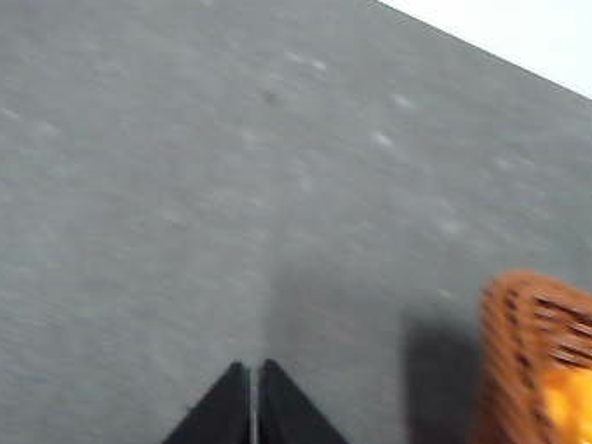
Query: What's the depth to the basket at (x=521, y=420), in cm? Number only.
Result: 24.2
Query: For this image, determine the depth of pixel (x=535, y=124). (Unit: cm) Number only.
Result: 66.5
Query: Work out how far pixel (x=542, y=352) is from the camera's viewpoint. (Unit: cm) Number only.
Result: 32.1
